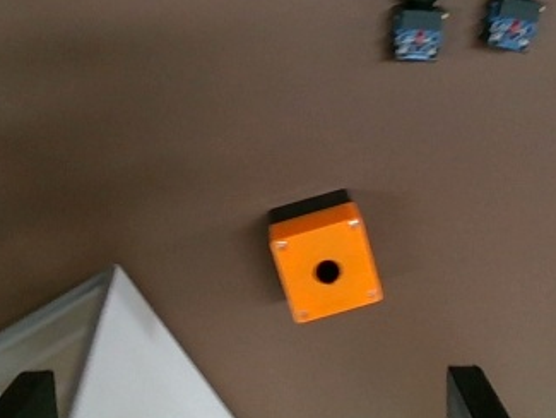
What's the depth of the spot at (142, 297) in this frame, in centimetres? 60.2 centimetres
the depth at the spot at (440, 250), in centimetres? 60.7 centimetres
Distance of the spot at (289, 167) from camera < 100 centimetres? Yes
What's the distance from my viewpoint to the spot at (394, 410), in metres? 0.678 metres
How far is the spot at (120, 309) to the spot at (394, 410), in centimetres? 30.1 centimetres
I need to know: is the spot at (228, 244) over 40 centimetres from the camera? Yes
